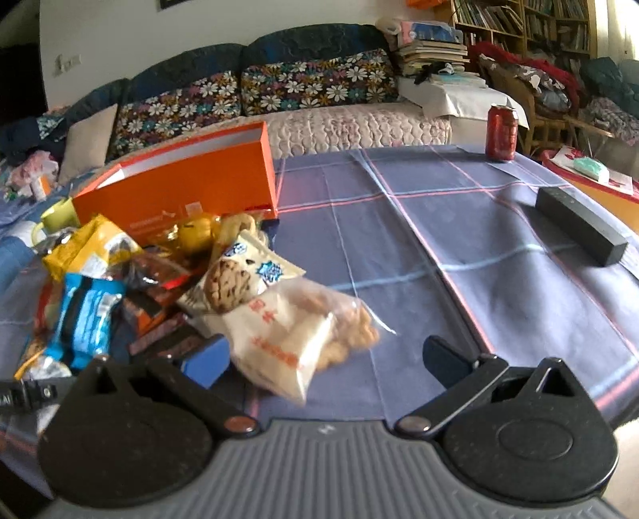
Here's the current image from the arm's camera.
<question>What's the camera depth reading for the floral sofa at (280, 92)? Tell me briefly.</question>
<answer>The camera sees the floral sofa at (280, 92) at a depth of 122.6 cm.</answer>
<question>What's the camera depth reading for the red can at (501, 132)? Tell me briefly.</question>
<answer>The camera sees the red can at (501, 132) at a depth of 47.2 cm.</answer>
<question>What's the camera depth reading for the blue checked tablecloth at (459, 240)? Tell me briefly.</question>
<answer>The camera sees the blue checked tablecloth at (459, 240) at a depth of 29.7 cm.</answer>
<question>What's the camera depth reading for the spot at pixel (104, 128)? Tell me briefly.</question>
<answer>The camera sees the spot at pixel (104, 128) at a depth of 115.7 cm.</answer>
<question>What's the camera depth reading for the spot at pixel (204, 105)? Tell me briefly.</question>
<answer>The camera sees the spot at pixel (204, 105) at a depth of 121.4 cm.</answer>
